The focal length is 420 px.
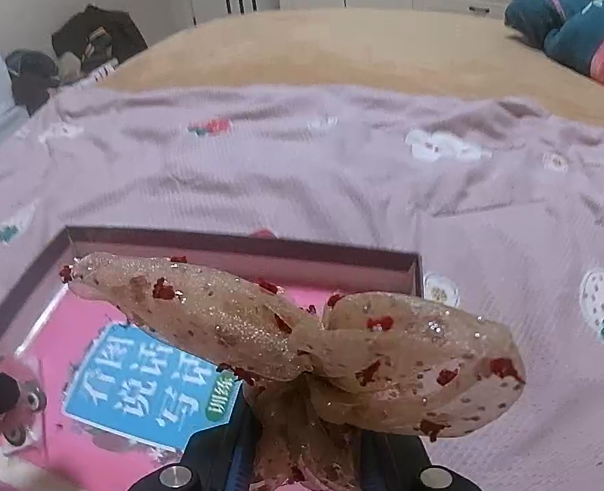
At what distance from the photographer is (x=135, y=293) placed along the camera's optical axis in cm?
8.1

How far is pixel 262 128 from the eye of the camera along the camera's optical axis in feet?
1.640

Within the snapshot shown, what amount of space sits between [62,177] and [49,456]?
37.2 cm

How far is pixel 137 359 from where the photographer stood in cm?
26.0

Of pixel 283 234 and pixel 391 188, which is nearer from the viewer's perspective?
pixel 283 234

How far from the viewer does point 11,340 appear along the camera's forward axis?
27.0 centimetres

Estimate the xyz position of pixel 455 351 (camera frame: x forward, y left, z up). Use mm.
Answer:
(74, -30, -20)

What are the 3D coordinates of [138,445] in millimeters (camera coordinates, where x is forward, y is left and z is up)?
(215, 99, -117)

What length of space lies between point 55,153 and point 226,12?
9.707ft

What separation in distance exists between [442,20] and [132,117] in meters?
1.115

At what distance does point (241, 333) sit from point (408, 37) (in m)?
1.096

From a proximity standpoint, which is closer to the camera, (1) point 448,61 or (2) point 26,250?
(2) point 26,250

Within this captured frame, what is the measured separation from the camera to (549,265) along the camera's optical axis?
0.288 m

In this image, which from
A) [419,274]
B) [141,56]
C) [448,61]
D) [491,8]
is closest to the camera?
[419,274]

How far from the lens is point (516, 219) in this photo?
13.30 inches

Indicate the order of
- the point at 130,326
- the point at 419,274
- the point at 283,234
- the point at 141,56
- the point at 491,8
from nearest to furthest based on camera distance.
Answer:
the point at 419,274, the point at 130,326, the point at 283,234, the point at 141,56, the point at 491,8

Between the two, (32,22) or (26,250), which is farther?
(32,22)

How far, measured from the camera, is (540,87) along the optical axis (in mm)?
680

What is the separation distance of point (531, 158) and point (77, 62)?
6.064 feet

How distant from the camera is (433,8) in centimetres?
211.0

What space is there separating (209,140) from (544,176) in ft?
1.264

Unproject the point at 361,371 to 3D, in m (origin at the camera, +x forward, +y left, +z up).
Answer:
(0.081, -0.012, -0.025)

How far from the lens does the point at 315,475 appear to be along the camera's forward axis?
0.325ft
